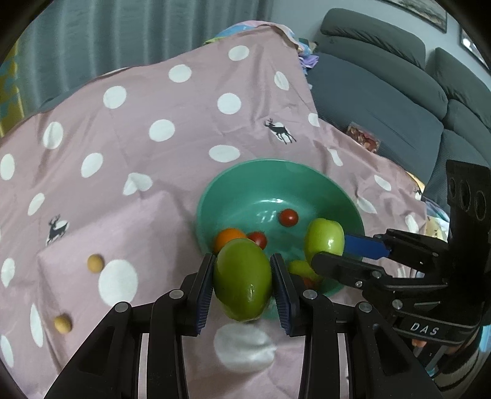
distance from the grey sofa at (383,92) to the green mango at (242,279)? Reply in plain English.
~834mm
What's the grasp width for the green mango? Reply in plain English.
32mm or so.
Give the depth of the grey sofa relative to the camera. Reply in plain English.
About 480mm from the camera.
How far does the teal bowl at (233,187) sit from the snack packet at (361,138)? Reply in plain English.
Somewhere around 501mm.
